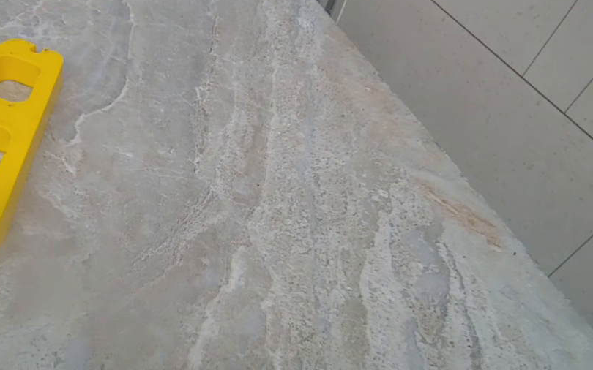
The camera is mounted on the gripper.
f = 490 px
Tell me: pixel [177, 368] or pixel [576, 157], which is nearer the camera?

pixel [177, 368]

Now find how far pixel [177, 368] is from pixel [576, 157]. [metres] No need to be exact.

0.26 m

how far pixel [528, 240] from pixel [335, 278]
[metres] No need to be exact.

0.17 m

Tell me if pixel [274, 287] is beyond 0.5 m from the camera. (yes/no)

no

